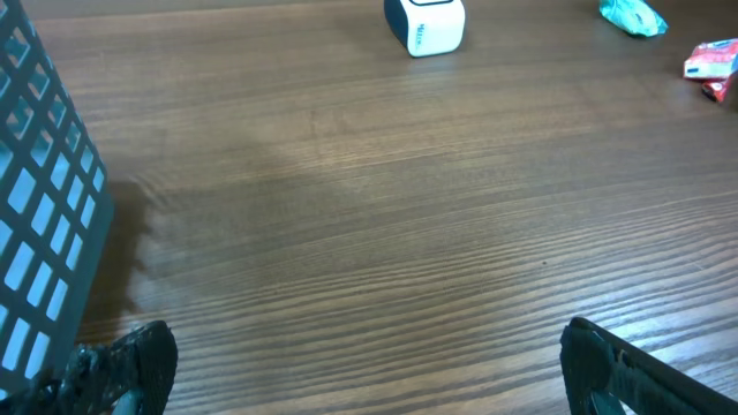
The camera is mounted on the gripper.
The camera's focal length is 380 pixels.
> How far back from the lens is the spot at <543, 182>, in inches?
15.9 in
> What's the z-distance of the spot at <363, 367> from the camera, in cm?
27.8 cm
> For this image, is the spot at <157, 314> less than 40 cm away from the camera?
yes
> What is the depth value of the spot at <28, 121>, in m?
0.218 m
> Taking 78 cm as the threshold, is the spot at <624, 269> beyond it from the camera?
no
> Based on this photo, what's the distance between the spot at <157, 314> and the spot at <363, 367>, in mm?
167 mm
